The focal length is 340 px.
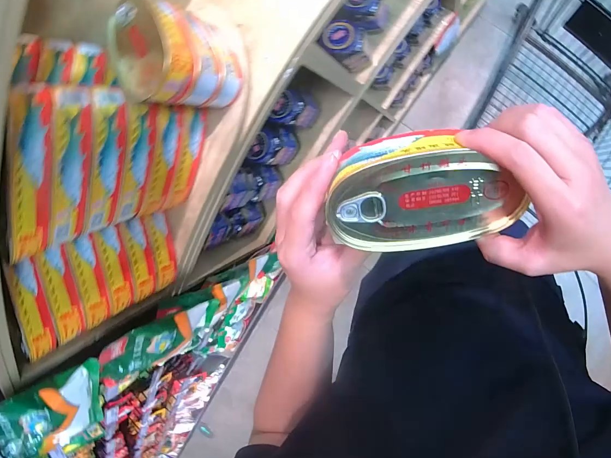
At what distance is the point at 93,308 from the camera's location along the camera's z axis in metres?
0.32

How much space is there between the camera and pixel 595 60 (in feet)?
1.87

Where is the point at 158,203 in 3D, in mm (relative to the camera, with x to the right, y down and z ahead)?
(-172, -31, 364)

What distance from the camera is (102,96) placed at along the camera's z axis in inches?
9.41

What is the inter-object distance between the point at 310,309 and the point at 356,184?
140 mm

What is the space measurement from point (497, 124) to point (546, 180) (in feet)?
0.16

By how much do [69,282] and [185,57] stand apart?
0.25 m

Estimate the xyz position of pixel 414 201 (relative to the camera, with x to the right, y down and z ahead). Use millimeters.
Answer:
(71, -19, 213)

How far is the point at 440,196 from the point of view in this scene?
8.21 inches

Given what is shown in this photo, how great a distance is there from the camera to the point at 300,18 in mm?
331

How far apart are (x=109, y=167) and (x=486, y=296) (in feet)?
1.33

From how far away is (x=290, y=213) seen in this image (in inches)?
9.57

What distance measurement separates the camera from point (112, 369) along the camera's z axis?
0.40 meters

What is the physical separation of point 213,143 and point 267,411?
0.33 m

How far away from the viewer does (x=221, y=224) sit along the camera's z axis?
0.59m

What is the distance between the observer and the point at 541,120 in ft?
0.48

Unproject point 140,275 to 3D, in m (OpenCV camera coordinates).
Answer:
(-0.210, 0.056, 0.386)
